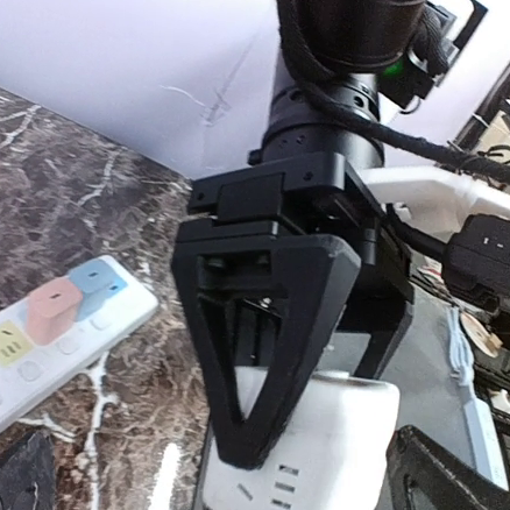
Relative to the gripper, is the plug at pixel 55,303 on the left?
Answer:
Yes
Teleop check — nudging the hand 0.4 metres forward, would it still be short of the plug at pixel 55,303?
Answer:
No
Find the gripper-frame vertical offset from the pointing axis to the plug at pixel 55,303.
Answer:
0.069 metres down
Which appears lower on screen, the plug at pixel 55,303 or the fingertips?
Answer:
The fingertips
